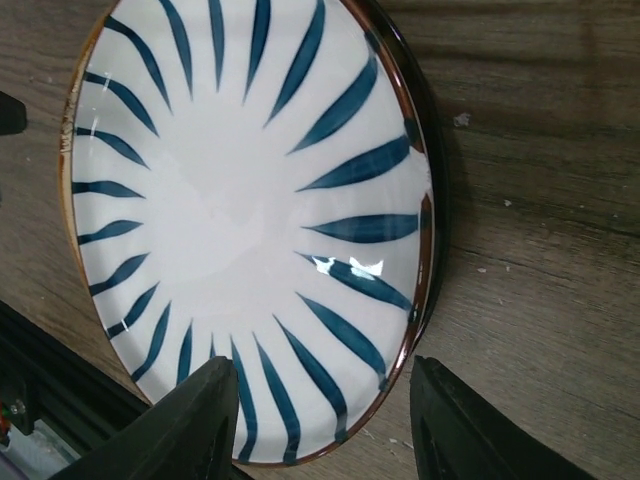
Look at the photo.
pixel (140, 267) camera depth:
20.4cm
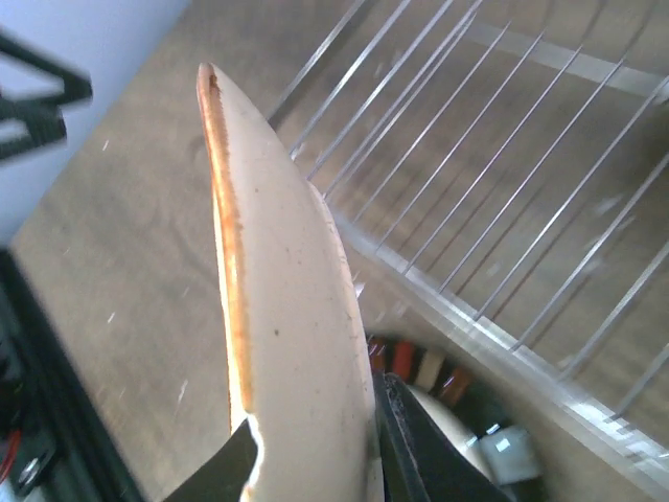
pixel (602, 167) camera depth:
28.7cm
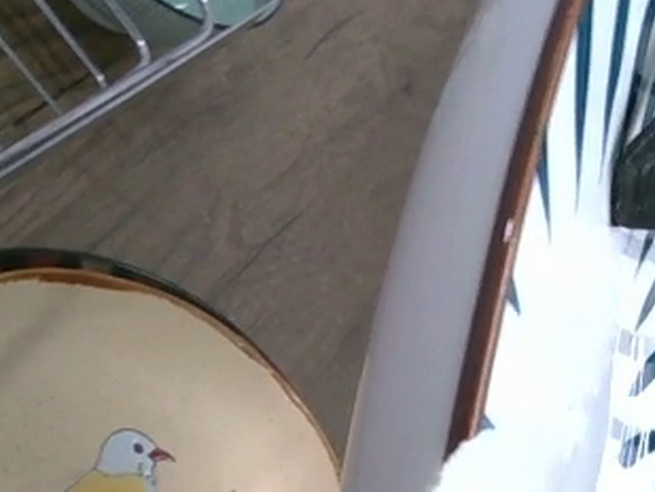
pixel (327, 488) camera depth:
31.1cm
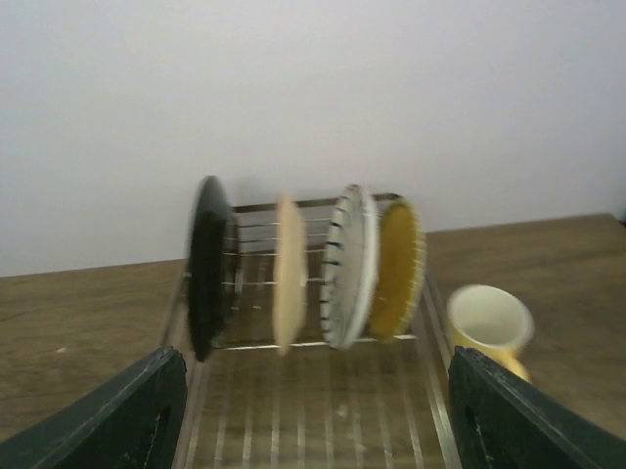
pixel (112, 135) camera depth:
49.8cm
